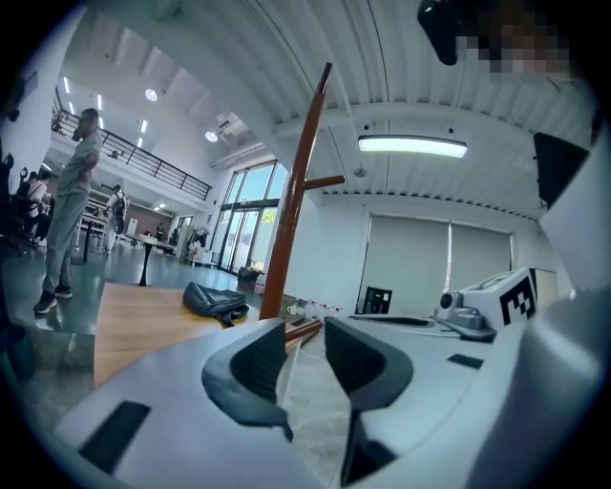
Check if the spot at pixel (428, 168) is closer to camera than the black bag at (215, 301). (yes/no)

no

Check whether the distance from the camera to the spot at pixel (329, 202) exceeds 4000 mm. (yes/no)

no

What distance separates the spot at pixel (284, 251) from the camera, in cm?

approx. 22.3 cm

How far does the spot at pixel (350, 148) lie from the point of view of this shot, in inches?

approx. 71.6 in

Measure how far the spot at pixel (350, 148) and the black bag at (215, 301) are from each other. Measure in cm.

approx. 241.1 cm

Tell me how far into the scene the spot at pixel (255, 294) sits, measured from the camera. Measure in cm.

approx. 326.0 cm

